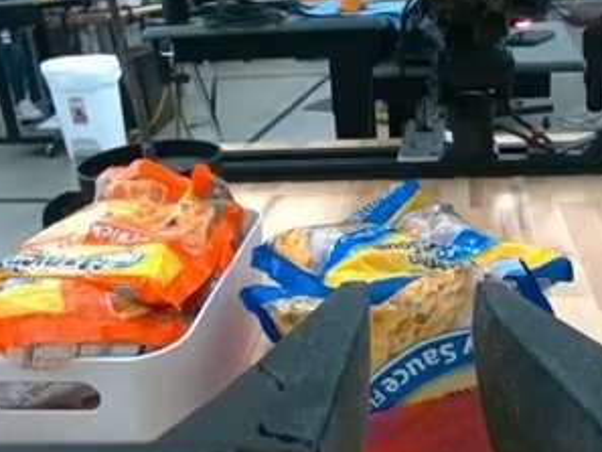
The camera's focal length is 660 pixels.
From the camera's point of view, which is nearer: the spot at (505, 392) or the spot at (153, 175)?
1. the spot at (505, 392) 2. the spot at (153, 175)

1.

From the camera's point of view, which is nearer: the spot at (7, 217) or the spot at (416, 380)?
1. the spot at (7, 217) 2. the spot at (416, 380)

2.

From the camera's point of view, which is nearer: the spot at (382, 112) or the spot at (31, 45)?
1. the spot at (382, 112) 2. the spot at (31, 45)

1.

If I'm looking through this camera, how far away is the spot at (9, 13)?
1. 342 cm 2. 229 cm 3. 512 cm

3.

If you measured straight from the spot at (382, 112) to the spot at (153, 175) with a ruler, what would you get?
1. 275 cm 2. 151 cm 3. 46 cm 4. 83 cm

4.

